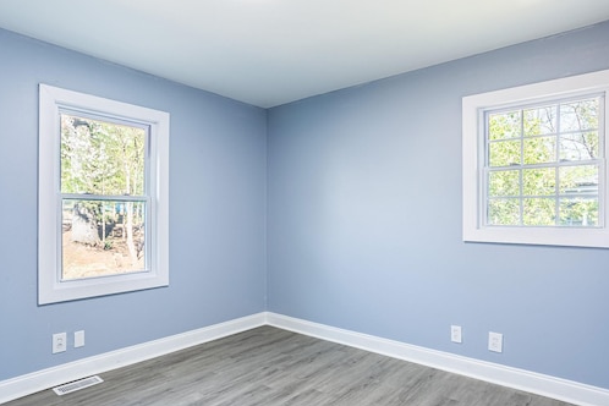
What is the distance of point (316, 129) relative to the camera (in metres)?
4.05

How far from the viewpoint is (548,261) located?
2648 millimetres

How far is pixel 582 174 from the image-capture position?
261cm

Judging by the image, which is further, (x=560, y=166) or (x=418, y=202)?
(x=418, y=202)

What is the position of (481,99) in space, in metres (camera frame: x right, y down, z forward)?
(1.35, -0.79, 2.98)

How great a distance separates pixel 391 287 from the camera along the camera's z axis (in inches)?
134

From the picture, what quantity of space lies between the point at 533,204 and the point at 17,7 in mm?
3649

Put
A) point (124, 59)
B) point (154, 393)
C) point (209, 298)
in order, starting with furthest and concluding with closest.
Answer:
point (209, 298), point (124, 59), point (154, 393)

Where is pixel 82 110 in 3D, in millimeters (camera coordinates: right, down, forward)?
(-1736, -717, 3000)

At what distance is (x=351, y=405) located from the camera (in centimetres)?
247

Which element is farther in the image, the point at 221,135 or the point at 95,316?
the point at 221,135

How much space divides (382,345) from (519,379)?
1.11 metres

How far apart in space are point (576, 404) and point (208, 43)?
354 centimetres

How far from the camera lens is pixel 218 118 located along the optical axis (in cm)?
398

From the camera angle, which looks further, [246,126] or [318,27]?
[246,126]

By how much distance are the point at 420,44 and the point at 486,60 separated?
565 millimetres

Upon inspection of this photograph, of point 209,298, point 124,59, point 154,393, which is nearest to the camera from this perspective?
point 154,393

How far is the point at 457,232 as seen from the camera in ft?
10.00

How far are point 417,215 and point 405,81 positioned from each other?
1185mm

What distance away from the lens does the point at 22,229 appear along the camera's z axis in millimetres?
2614

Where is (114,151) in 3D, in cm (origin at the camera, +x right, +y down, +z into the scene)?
(-162, -44, 326)

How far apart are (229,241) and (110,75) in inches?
73.9

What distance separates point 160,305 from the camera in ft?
11.1
